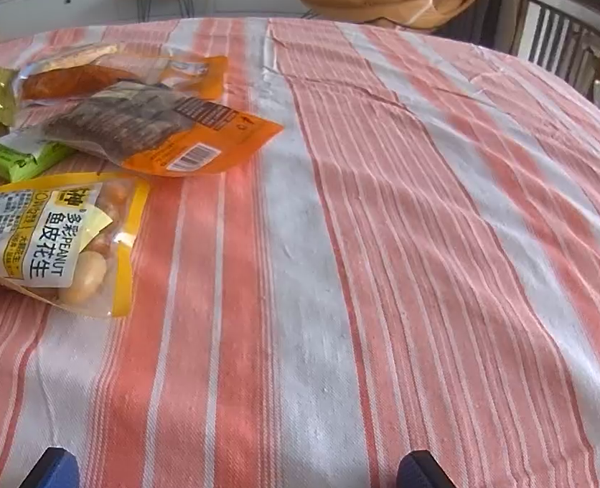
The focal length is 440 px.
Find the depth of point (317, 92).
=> 30.2 cm
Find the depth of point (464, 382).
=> 13.2 cm
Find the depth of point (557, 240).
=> 20.2 cm
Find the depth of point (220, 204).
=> 19.0 cm
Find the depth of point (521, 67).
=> 50.1 cm
